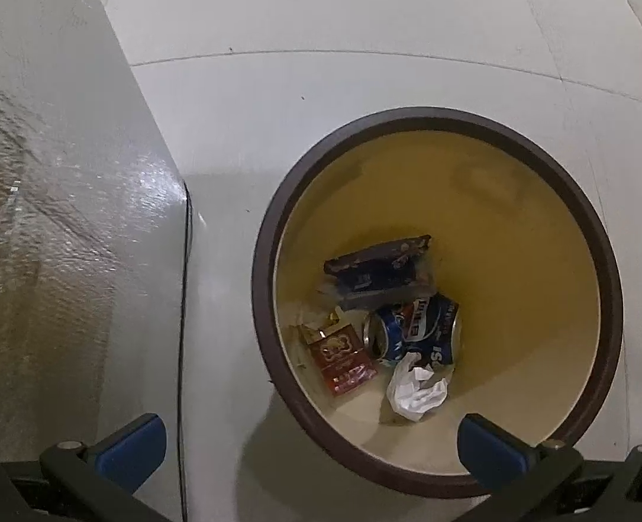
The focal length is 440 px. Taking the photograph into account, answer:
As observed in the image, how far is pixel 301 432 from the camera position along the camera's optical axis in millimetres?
466

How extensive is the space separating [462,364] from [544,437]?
0.663 feet

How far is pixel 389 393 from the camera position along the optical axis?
44.7 cm

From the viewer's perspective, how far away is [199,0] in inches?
25.27

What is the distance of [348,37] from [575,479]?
683 millimetres

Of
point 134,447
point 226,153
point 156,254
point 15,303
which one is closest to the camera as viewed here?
point 134,447

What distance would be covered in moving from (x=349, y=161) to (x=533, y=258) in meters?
0.177

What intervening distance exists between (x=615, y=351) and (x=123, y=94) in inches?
15.33

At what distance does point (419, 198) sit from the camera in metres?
0.374

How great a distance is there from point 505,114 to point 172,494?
2.246ft

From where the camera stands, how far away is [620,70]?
68.9cm

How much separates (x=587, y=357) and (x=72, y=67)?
36.9 centimetres

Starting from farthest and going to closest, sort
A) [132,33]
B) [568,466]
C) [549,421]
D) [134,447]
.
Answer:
1. [132,33]
2. [549,421]
3. [134,447]
4. [568,466]

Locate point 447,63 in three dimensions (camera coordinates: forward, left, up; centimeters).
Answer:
(63.2, -19.8, 31.8)

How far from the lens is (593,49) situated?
695mm

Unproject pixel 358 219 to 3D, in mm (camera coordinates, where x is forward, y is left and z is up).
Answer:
(388, -33, 37)

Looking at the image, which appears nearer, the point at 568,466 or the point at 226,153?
the point at 568,466

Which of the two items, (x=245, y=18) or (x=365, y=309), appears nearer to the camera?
(x=365, y=309)

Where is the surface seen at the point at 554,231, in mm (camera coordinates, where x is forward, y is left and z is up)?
(308, -179, 27)

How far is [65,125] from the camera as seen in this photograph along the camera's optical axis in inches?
7.18

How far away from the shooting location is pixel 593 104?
0.646 m

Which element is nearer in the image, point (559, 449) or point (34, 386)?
point (559, 449)

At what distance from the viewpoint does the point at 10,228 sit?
13.6 centimetres
